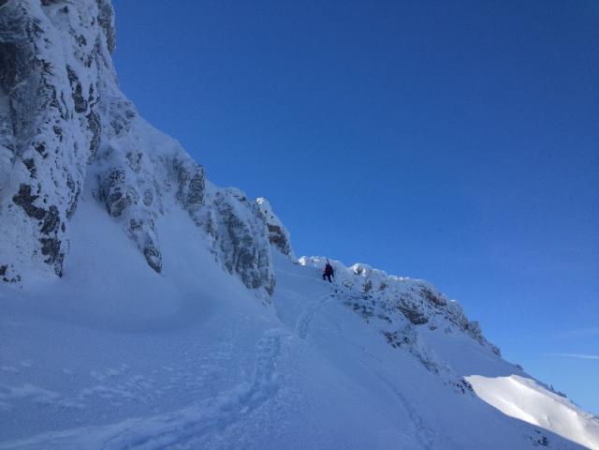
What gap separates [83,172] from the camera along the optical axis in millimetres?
11648

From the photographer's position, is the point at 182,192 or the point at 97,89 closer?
the point at 97,89

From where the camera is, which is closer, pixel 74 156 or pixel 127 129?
pixel 74 156

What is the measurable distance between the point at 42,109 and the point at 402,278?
209ft

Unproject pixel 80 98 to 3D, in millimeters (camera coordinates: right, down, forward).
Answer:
(-7880, -4519, 12711)

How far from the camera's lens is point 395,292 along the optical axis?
5947cm

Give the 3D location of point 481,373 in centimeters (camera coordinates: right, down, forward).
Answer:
(1700, 1385, 3306)

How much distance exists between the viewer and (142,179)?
17328 millimetres

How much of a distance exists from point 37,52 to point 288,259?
3868cm

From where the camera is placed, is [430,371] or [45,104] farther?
[430,371]

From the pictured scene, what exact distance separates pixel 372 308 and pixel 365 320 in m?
2.01

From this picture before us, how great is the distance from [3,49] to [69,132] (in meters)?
2.58

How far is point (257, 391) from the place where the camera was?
323 inches

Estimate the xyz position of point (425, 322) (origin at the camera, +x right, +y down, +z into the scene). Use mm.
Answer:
(15833, 12184, 44531)

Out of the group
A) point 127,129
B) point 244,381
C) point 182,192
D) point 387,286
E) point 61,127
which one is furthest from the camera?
point 387,286

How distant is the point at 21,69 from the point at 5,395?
9068mm

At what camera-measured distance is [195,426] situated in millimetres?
5812

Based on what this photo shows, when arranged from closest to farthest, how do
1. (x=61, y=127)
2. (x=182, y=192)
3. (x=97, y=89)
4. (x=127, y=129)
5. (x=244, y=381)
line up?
(x=244, y=381) < (x=61, y=127) < (x=97, y=89) < (x=127, y=129) < (x=182, y=192)

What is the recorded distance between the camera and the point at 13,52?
9.78 meters

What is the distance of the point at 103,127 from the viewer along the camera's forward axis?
630 inches

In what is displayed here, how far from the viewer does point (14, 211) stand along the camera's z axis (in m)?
8.57

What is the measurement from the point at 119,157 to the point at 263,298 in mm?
12422

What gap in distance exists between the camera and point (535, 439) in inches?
733
